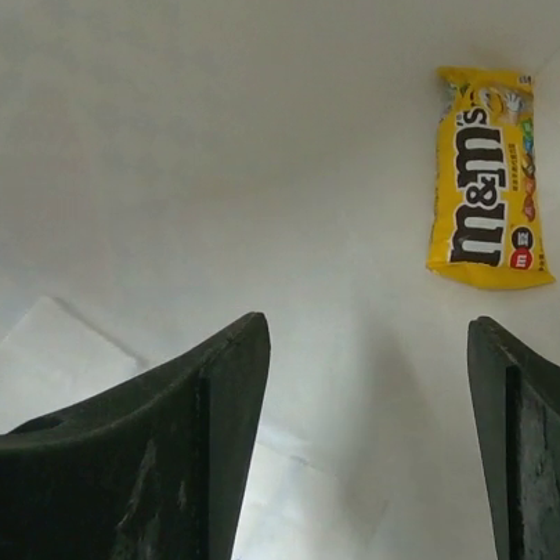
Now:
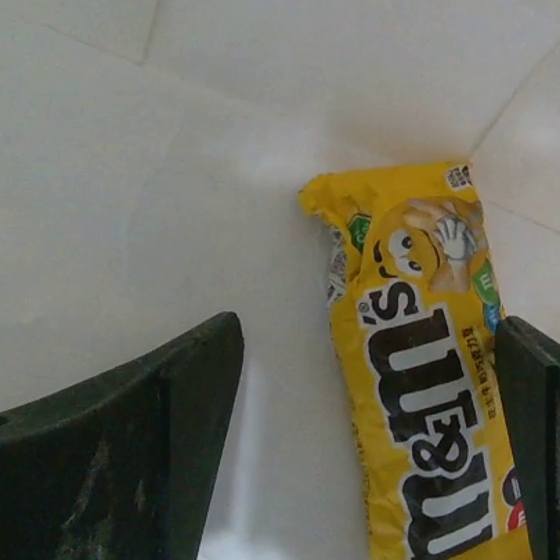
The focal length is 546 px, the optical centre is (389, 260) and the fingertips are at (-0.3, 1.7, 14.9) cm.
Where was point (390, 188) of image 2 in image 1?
[485, 72]
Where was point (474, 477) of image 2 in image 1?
[497, 215]
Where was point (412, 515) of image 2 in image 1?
[458, 226]
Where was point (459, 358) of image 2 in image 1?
[503, 154]
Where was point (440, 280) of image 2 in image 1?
[501, 117]
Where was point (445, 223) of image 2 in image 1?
[511, 95]
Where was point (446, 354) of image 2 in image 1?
[496, 148]
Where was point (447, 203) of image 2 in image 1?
[515, 89]
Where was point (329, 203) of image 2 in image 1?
[452, 73]
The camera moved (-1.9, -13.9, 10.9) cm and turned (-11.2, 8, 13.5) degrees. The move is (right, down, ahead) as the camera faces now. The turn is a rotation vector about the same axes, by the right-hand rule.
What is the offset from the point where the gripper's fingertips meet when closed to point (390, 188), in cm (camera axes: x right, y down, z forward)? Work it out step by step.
In image 1: (485, 72)
Lens distortion: small
Without the rotation = (485, 72) rotated by (11.2, -8, -13.5) degrees = (350, -65)
Parallax in y = -65 - 188 = -253 px
Pixels from centre = -65 - 260 = -325 px
Depth = (focal length · move down - pixels from centre · move ahead) / parallax = (546 · (-13.9) - (-325) · 10.9) / (-253) = (-7589.4 - (-3542.5)) / (-253) = -4046.9 / (-253) = 16.0 cm
Right of the camera = (x - centre x) · depth / focal length = (390 - 389) · 16.0 / 546 = 0.0 cm
Down from the camera = (y - centre y) · depth / focal length = (188 - 260) · 16.0 / 546 = -2.1 cm
Offset = (right, down, depth) - fingertips = (0.0, -2.1, 16.0) - (-0.3, 1.7, 14.9) = (0.3, -3.8, 1.1) cm
Between the fingers? no
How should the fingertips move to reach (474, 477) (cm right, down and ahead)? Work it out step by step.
In image 1: (497, 215)
Lens distortion: small
Without the rotation = (497, 215) rotated by (11.2, -8, -13.5) degrees = (396, 91)
Parallax in y = 91 - 477 = -386 px
Pixels from centre = 91 - 260 = -169 px
Depth = (focal length · move down - pixels from centre · move ahead) / parallax = (546 · (-13.9) - (-169) · 10.9) / (-386) = (-7589.4 - (-1842.1)) / (-386) = -5747.3 / (-386) = 14.9 cm
Right of the camera = (x - centre x) · depth / focal length = (474 - 389) · 14.9 / 546 = 2.3 cm
Down from the camera = (y - centre y) · depth / focal length = (477 - 260) · 14.9 / 546 = 5.9 cm
Offset = (right, down, depth) - fingertips = (2.3, 5.9, 14.9) - (-0.3, 1.7, 14.9) = (2.6, 4.2, 0.0) cm
Between the fingers? no
